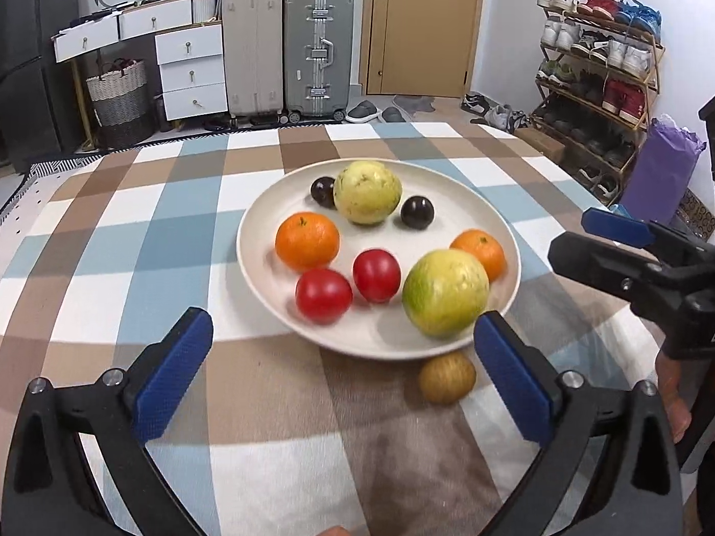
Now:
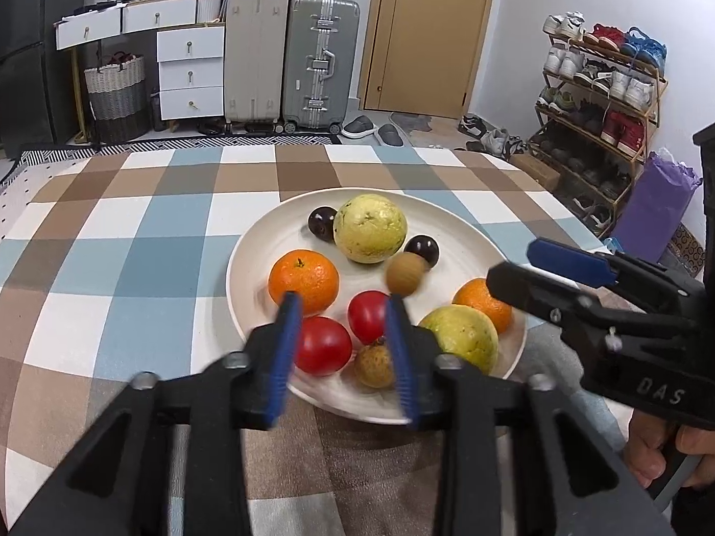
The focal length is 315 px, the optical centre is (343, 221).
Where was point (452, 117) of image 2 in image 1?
[455, 96]
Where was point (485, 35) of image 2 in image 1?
[481, 13]
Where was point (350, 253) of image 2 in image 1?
[349, 214]
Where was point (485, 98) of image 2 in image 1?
[486, 76]
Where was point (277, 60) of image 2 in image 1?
[275, 53]
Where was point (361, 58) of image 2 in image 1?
[360, 45]
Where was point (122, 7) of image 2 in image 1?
[118, 15]
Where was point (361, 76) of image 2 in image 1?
[361, 62]
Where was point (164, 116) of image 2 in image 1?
[169, 116]
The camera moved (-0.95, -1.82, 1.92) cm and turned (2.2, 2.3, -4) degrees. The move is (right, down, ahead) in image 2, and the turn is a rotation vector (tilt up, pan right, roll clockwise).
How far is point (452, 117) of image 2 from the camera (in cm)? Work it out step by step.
Same point in image 1: (455, 96)
Lens distortion: too large to triangulate
Estimated depth ≈ 270.0 cm
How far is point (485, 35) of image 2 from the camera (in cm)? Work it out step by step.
Same point in image 1: (481, 13)
Lens distortion: too large to triangulate
Estimated depth ≈ 226.2 cm
